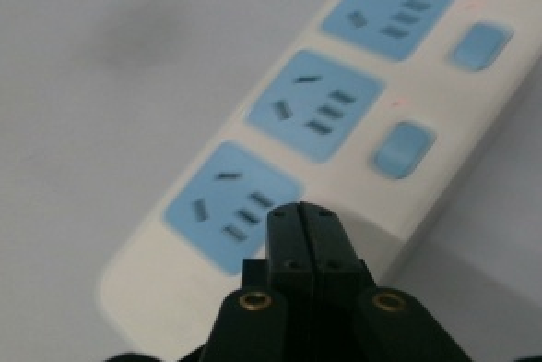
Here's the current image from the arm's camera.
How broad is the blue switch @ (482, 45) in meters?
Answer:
0.011
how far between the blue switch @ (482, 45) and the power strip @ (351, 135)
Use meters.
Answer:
0.049
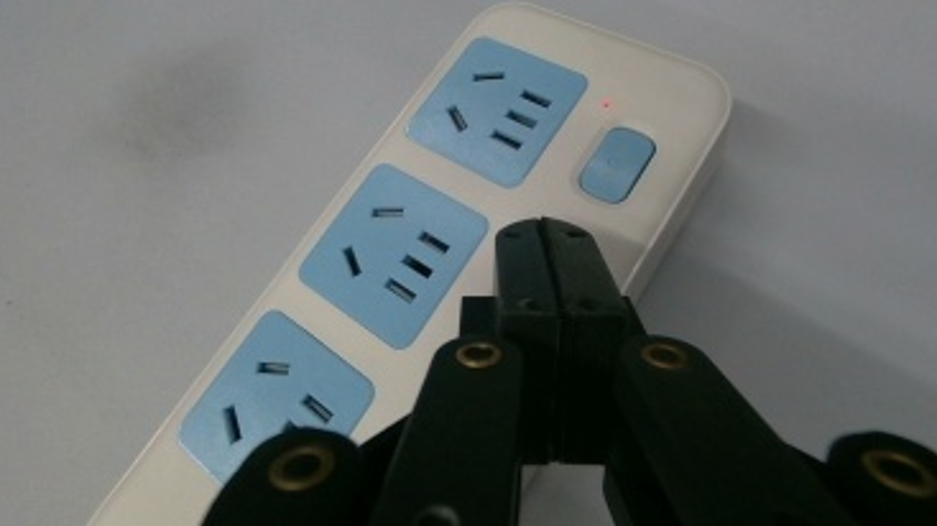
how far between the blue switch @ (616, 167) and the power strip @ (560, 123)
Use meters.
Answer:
0.017
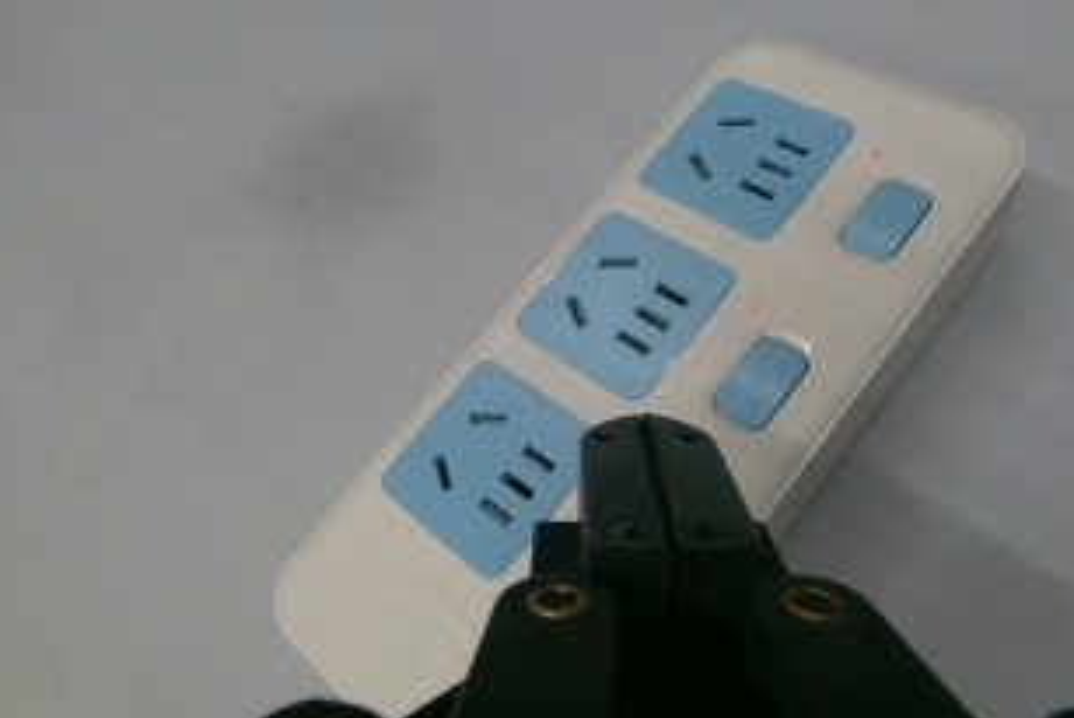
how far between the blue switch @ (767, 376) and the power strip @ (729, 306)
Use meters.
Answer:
0.017
